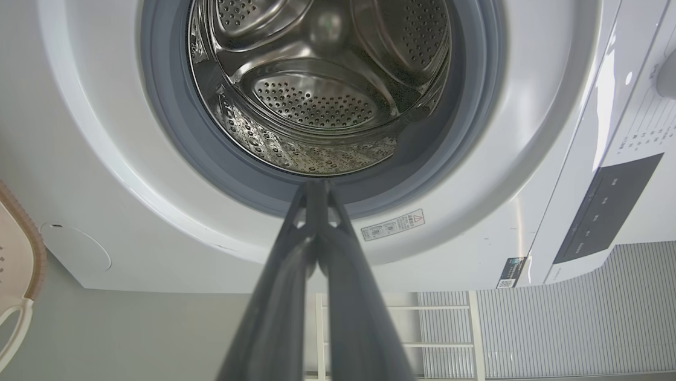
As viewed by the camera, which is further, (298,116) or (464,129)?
(298,116)

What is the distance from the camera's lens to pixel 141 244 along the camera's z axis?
1.332ft

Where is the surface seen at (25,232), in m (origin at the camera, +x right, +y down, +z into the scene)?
(-0.356, 0.049, 0.308)

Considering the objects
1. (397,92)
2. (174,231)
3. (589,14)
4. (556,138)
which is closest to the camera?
(589,14)

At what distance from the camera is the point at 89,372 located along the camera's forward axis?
0.529 meters

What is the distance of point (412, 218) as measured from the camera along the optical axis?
385mm

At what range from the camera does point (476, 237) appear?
0.375 metres

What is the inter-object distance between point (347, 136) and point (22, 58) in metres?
0.591

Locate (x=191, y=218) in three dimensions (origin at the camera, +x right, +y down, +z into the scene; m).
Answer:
(-0.198, 0.037, 0.391)

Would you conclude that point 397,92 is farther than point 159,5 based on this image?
Yes

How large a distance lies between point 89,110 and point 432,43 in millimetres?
577

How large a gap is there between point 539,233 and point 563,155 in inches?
4.43

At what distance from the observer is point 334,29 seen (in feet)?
1.949

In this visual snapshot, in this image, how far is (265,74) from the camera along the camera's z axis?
2.153 feet

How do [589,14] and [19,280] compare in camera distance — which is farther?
[19,280]

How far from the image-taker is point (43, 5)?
222 mm

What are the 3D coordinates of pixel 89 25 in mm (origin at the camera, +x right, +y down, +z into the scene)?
(-234, -155, 249)

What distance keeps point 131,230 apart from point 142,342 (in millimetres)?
433

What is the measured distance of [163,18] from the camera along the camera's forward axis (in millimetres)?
247

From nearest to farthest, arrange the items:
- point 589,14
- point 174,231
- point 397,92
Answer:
point 589,14, point 174,231, point 397,92

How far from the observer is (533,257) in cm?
40.3

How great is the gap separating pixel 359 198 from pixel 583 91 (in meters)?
0.244

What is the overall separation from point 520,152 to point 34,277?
0.558 m
